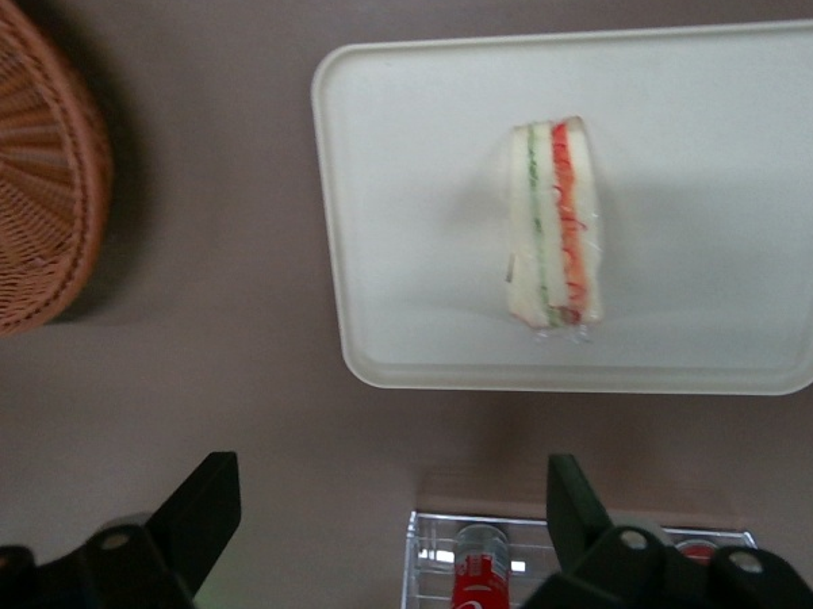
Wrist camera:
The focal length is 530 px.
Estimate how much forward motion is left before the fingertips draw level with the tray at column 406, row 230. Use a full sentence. The axial distance from the jaws to the tray at column 406, row 230 is 25.1 cm.
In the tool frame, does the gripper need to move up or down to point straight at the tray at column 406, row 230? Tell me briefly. Move up.
